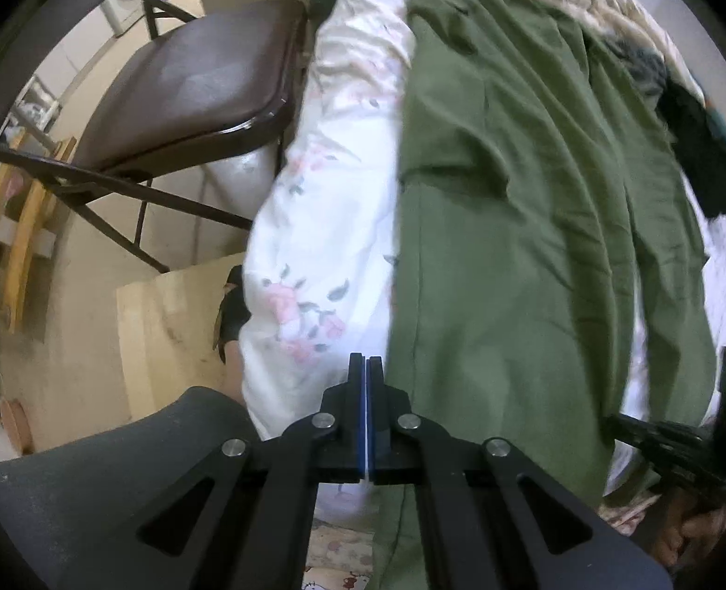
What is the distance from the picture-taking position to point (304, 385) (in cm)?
14.1

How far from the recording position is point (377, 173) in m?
0.167

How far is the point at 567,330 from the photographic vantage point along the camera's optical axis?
16.6cm

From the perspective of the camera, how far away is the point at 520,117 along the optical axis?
186mm

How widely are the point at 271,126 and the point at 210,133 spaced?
0.226 feet

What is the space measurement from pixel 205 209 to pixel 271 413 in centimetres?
33.6

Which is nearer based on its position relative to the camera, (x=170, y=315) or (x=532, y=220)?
(x=532, y=220)

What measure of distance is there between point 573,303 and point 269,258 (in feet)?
0.683

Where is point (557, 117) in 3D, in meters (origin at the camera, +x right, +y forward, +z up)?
(0.192, 0.194, 0.175)

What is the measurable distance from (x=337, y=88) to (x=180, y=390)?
0.552m

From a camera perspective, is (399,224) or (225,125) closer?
(399,224)

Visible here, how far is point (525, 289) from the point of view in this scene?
0.540 ft

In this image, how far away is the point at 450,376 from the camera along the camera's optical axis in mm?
145

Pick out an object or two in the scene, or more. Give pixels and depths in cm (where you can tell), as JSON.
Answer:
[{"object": "wooden board", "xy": [175, 336], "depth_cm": 46.9}, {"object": "cream quilt", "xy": [641, 20]}, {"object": "brown folding chair", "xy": [188, 91], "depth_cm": 24.0}, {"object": "white floral sheet", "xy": [332, 234], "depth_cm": 15.7}]

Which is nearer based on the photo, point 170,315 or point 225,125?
point 225,125

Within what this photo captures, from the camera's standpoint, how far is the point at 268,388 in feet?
0.481

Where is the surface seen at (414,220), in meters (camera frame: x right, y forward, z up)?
(0.030, 0.162, 0.043)

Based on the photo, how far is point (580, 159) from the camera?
0.606 ft
